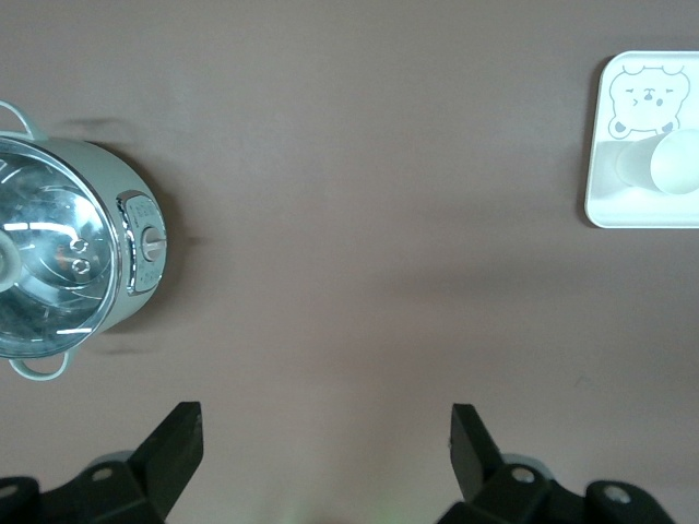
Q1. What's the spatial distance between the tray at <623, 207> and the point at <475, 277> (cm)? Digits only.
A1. 21.9

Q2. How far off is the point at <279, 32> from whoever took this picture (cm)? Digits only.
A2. 52.5

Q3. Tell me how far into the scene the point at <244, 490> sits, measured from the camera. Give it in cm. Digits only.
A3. 66.6

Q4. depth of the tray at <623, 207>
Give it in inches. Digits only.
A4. 22.5

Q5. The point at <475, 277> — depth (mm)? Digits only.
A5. 595

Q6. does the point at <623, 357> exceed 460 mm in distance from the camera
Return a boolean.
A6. True

